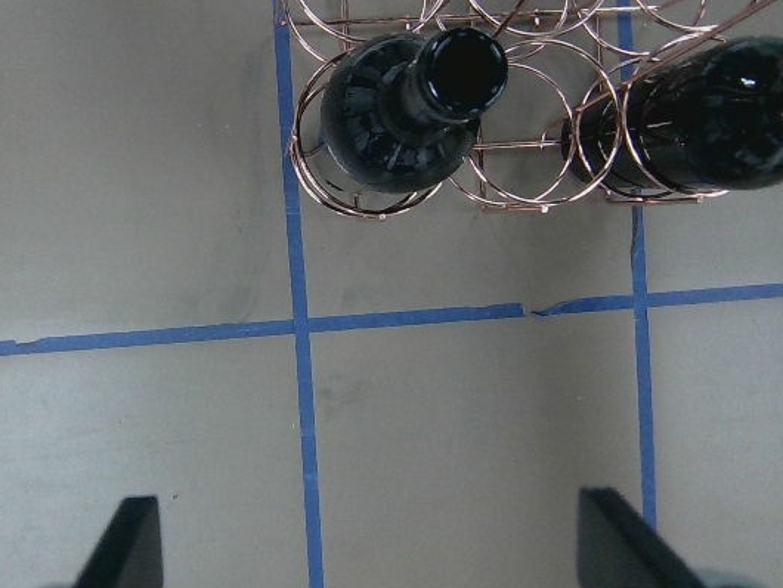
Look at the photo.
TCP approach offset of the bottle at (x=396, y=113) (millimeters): 115
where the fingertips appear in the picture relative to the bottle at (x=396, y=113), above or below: below
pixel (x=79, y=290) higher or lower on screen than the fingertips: higher
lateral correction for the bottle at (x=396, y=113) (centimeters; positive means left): -2.0
